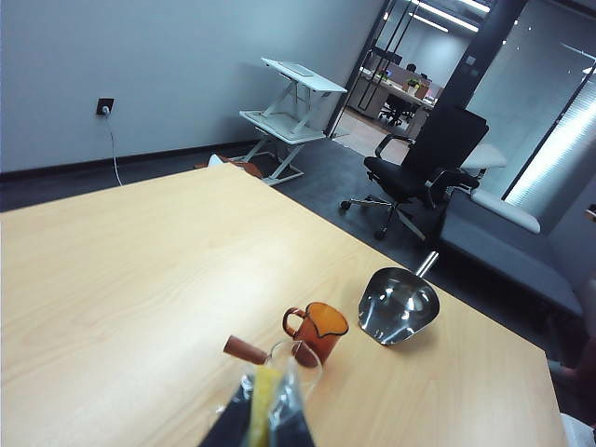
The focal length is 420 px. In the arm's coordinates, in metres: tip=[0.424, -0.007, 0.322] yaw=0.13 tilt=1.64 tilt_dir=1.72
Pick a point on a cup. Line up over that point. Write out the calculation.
Cup: at (323, 325)
Going straight down, the gripper lands: below the image
Offset right in the image ≈ 0.105 m
Offset up in the image ≈ 0.347 m
Image right, in the arm's axes = (cos(yaw), sin(yaw)) = (cos(0.13), sin(0.13)) = (0.992, 0.130)
Image up, in the arm's axes = (-sin(yaw), cos(yaw)) = (-0.130, 0.992)
Move = offset right × image right + offset up × image up = 0.105 × (0.992, 0.130) + 0.347 × (-0.130, 0.992) = (0.059, 0.358) m
Target = tip + move = (0.424, -0.007) + (0.059, 0.358) = (0.483, 0.351) m
Distance to move = √(0.059² + 0.358²) = 0.363 m
Lined up before moving (within 0.02 m)? 0.363 ≥ 0.02, so no
